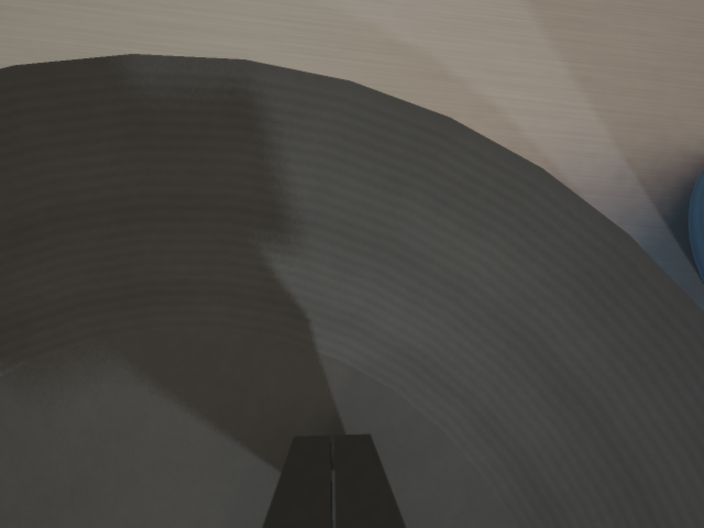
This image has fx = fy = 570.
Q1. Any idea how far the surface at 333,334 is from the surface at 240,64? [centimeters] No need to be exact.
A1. ~6 cm

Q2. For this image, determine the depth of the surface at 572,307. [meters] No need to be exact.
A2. ~0.12 m

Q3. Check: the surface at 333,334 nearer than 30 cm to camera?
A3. yes

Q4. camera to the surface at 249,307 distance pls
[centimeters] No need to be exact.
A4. ~12 cm

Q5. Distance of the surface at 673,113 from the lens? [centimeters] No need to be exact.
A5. ~15 cm

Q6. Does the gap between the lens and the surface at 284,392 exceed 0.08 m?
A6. yes

